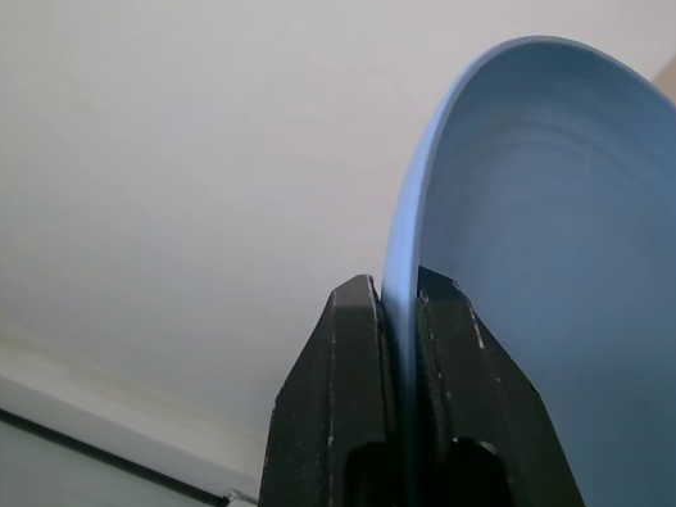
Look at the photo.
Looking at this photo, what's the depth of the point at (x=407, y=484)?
Roughly 6.8 cm
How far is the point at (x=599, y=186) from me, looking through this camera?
Roughly 16.8 cm
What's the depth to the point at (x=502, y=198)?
Roughly 14.2 cm
